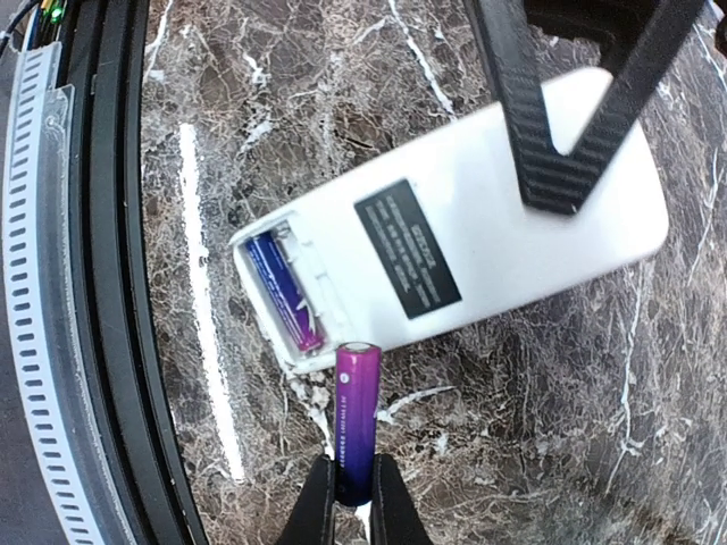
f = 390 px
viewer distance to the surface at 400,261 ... 106 mm
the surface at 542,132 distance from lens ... 79 mm
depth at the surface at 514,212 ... 93 mm
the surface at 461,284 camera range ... 103 mm
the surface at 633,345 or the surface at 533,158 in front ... the surface at 533,158
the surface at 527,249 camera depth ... 94 mm
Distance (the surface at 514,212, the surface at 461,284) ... 24 mm
